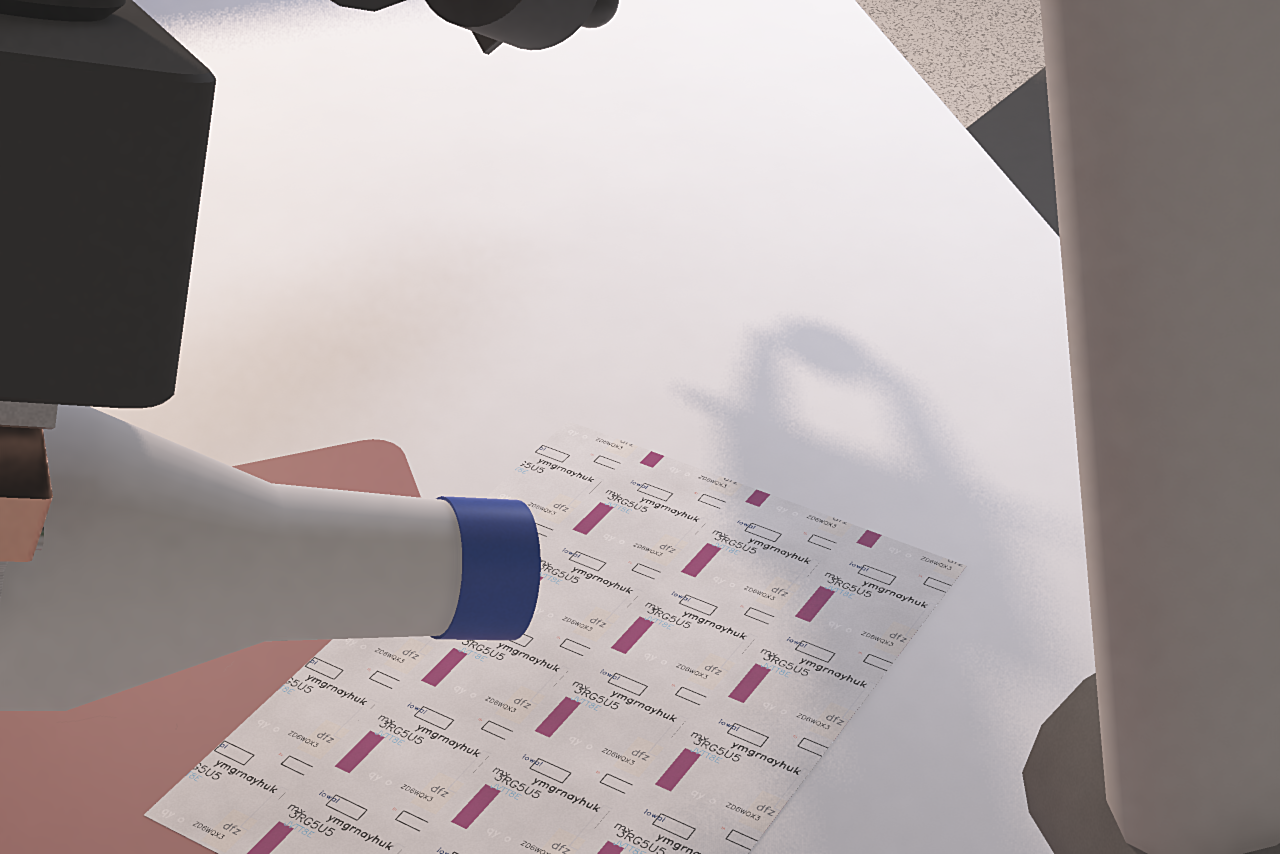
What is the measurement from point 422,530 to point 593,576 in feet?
1.634

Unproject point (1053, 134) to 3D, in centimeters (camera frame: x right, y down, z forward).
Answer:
(8.5, -6.0, 43.2)

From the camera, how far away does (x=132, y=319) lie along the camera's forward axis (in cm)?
34.0

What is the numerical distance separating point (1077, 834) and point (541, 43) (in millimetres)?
590

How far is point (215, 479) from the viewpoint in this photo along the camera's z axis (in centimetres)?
40.8

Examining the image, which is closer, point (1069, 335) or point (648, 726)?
point (1069, 335)

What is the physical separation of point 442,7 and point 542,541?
0.274 meters

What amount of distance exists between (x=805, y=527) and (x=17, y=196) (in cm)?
64.9

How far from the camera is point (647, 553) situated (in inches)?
36.80

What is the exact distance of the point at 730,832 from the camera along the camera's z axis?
31.58 inches

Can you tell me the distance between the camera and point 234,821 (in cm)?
81.2

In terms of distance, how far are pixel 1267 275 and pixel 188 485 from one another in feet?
0.706

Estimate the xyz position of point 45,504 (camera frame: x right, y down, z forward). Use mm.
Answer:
(-95, 12, 336)

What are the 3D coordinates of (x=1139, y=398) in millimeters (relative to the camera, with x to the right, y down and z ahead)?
(106, -6, 446)

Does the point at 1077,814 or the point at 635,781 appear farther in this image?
the point at 635,781

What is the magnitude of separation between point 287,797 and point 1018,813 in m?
0.283

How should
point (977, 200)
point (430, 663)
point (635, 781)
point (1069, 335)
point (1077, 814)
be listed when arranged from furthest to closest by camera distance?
point (977, 200), point (430, 663), point (635, 781), point (1077, 814), point (1069, 335)

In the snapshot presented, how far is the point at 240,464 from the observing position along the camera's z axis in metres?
0.993

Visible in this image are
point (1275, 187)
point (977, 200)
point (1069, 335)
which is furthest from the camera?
point (977, 200)

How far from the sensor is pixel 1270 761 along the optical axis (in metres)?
0.510

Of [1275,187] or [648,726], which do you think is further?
[648,726]

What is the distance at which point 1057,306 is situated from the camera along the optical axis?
42.80 inches

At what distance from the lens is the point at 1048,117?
1689 mm
